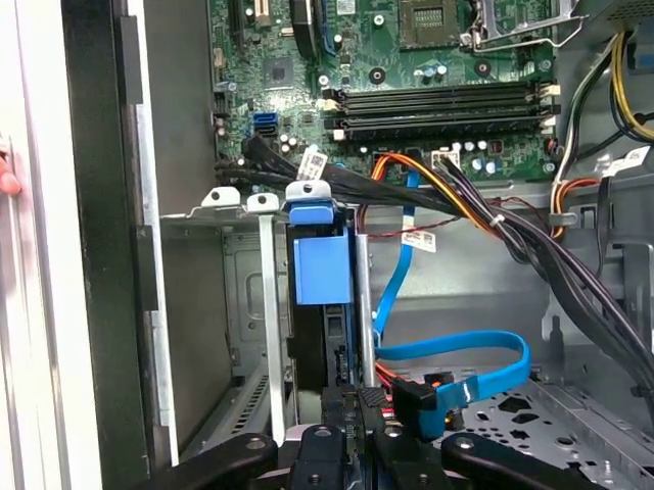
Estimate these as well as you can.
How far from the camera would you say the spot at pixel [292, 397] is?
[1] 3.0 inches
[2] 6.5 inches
2
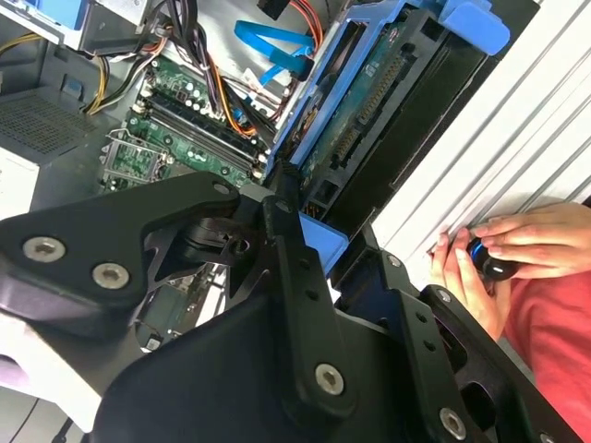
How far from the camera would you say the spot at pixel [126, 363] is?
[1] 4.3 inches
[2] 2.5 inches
2
